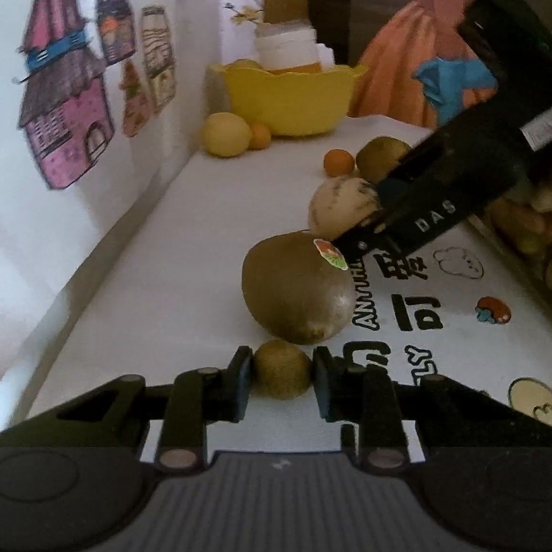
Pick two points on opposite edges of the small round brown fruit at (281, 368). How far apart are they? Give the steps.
True span: about 2.5 cm
Edge pixels: (281, 339), (283, 400)
Apparent span = sqrt((283 - 281)^2 + (400 - 339)^2) = 61 px
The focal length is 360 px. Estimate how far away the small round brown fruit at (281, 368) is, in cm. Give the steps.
Distance = focal length * true span / apparent span = 360 * 2.5 / 61 = 14.8 cm
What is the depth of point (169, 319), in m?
0.195
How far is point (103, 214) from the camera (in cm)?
19.9
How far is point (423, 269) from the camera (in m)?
0.240
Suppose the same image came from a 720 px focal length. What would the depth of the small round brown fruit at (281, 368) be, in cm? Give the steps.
Distance = focal length * true span / apparent span = 720 * 2.5 / 61 = 29.5 cm
